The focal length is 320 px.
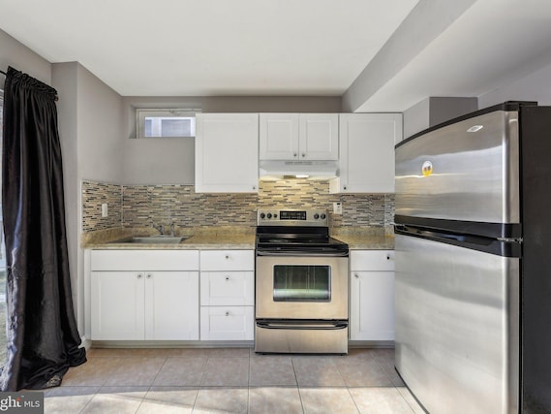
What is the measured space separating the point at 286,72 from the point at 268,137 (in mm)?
557

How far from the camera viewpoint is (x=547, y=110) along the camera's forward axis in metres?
1.16

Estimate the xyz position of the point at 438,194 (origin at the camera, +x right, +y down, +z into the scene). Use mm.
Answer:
(792, -61, 1523)

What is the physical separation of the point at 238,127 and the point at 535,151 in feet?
7.13

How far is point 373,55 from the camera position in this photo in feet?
7.35

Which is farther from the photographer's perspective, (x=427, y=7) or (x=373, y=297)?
(x=373, y=297)

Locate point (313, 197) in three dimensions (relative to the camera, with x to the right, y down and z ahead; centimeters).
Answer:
(38, -10, 315)

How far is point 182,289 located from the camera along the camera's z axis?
2.56 metres

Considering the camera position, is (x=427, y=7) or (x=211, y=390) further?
(x=211, y=390)

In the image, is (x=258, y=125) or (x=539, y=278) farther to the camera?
(x=258, y=125)

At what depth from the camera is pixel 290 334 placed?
2.49 metres

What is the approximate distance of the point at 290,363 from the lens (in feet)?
7.81

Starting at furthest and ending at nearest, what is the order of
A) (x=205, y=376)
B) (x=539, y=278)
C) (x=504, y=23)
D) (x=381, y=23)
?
(x=205, y=376), (x=381, y=23), (x=504, y=23), (x=539, y=278)

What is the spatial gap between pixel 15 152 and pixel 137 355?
1.66m

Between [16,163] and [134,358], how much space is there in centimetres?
158

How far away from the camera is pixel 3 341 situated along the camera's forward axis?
2139mm

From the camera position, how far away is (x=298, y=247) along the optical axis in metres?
2.51

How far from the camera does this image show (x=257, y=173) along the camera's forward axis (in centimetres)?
284

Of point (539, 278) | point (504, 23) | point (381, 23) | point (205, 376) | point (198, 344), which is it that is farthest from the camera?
point (198, 344)

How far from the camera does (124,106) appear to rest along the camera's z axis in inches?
125

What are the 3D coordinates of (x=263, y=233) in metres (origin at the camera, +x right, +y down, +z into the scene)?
(-0.11, 0.25, 3.05)

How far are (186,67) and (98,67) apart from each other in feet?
2.28

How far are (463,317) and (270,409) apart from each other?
121 cm
